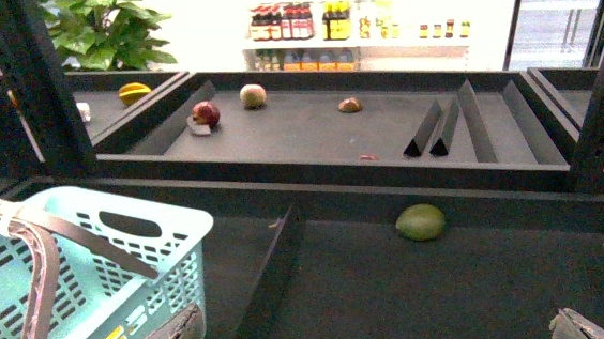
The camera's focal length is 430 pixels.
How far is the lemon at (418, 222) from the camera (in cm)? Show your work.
Physical size ≈ 8.8 cm
Edge pixels: (396, 222), (444, 222)
Size in the image = 444 − 396 = 48 px
Distance from the camera = focal length × physical size ÷ size in the image = 430 × 8.8 ÷ 48 = 78.8 cm
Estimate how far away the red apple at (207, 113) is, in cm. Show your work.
Physical size ≈ 7.6 cm
Edge pixels: (193, 109), (219, 117)
Size in the image = √((219 − 193)² + (117 − 109)²) = 27 px
Distance from the camera = focal length × physical size ÷ size in the image = 430 × 7.6 ÷ 27 = 121.0 cm
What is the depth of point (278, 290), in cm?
68.3
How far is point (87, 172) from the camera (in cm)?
92.9
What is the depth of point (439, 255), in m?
0.76
